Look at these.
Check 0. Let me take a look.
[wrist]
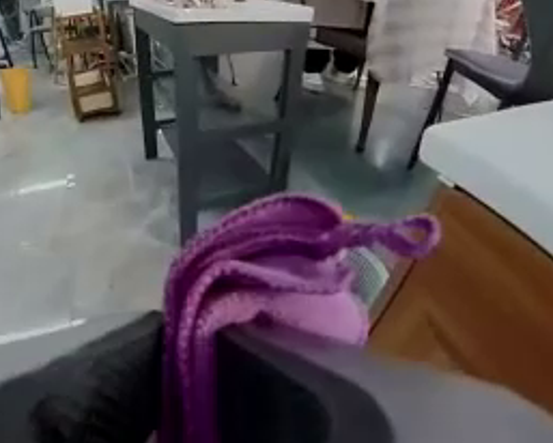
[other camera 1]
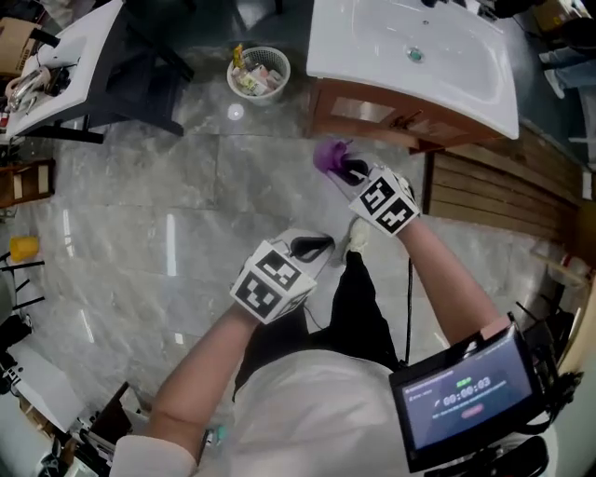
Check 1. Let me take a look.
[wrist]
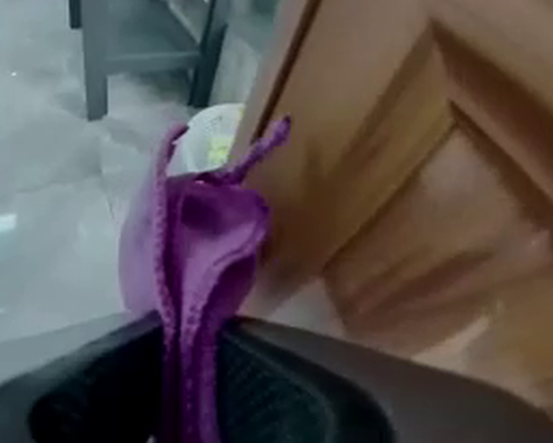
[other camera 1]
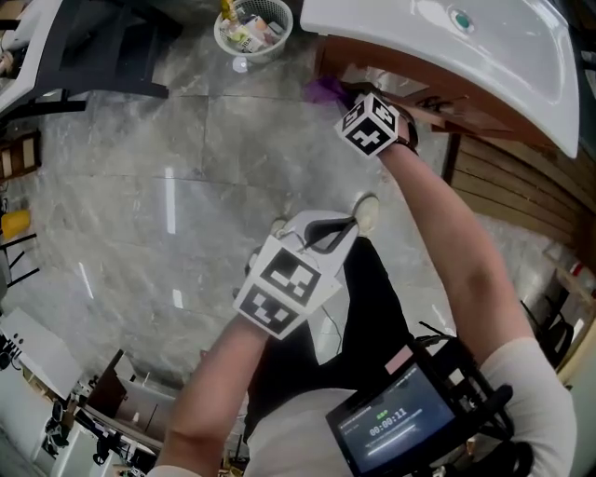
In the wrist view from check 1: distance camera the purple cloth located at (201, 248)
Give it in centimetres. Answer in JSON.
{"result_cm": 10.9}
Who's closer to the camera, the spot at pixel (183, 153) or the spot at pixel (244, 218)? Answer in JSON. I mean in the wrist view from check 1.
{"result": "spot at pixel (244, 218)"}
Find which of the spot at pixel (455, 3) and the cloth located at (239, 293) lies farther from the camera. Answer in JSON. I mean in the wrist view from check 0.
{"result": "spot at pixel (455, 3)"}
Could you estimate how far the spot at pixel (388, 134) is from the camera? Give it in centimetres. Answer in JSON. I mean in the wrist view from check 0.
{"result_cm": 147.1}
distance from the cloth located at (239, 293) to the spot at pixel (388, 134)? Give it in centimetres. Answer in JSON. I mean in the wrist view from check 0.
{"result_cm": 151.9}
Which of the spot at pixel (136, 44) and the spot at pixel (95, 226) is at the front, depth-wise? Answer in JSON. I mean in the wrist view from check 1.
{"result": "spot at pixel (95, 226)"}
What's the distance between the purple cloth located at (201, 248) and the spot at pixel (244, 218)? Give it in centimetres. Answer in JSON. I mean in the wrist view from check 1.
{"result_cm": 1.9}
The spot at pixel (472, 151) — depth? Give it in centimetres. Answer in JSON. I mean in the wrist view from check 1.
{"result_cm": 7.8}
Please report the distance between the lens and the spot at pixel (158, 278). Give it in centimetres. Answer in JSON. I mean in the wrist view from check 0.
{"result_cm": 105.0}
